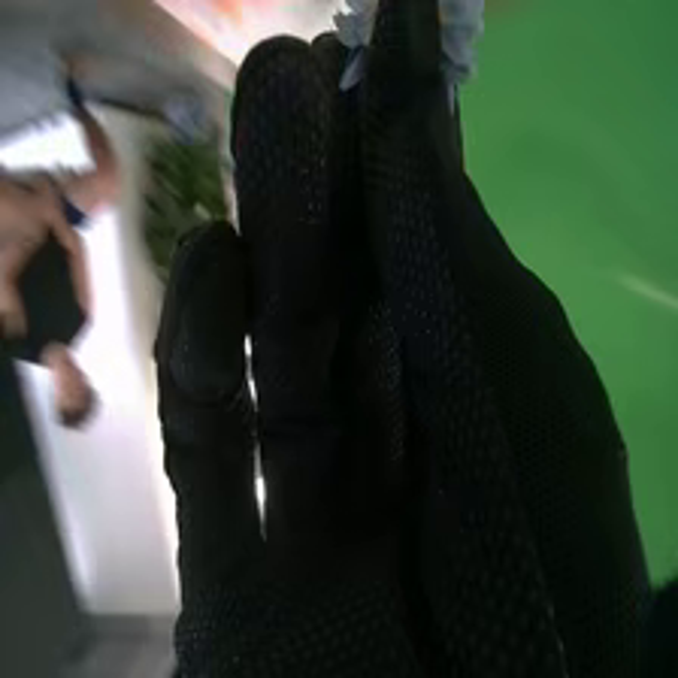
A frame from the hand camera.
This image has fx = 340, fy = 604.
> depth from camera for point (x=92, y=600)
2.83 meters
> Say the depth of point (x=143, y=234).
2.61 meters
> How far into the scene is point (x=134, y=528), counting from the camera?
2.73 meters
> What is the distance between the camera and point (x=122, y=525)?
2.74 meters
> Find the depth of point (x=143, y=519).
2.72 meters
